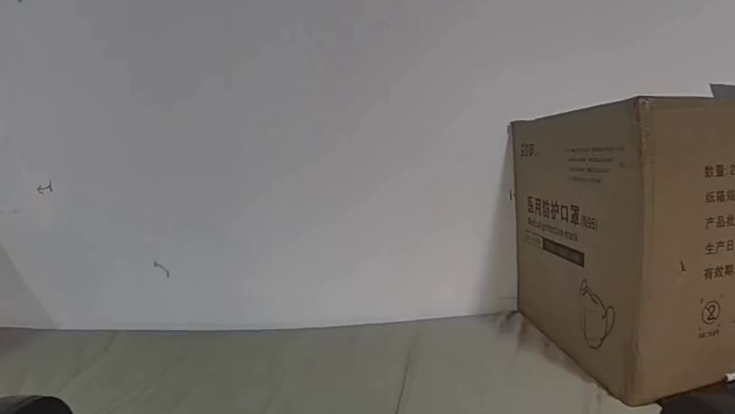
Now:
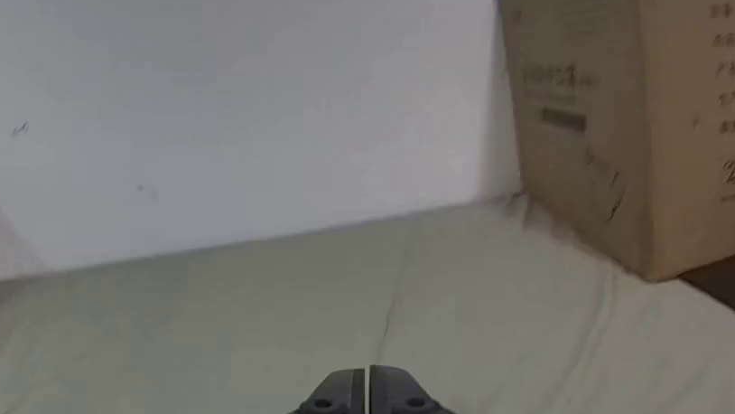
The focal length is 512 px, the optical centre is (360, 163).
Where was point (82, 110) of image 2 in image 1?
[109, 182]
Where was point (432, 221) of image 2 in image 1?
[431, 332]
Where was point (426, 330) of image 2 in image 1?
out of view
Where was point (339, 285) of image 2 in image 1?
[345, 385]
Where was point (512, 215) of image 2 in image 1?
[507, 333]
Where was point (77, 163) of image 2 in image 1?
[96, 231]
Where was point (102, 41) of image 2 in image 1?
[138, 120]
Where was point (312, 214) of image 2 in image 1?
[317, 312]
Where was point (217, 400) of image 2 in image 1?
out of view
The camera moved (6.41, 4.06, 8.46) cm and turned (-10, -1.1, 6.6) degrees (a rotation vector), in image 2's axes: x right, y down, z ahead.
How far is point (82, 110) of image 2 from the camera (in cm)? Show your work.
Match in image 1: (109, 182)
Lens distortion: too large to triangulate
Depth by eye ≈ 117.2 cm
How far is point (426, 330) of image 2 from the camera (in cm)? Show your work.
Match in image 1: out of view, so can't triangulate
Depth by eye ≈ 66.3 cm
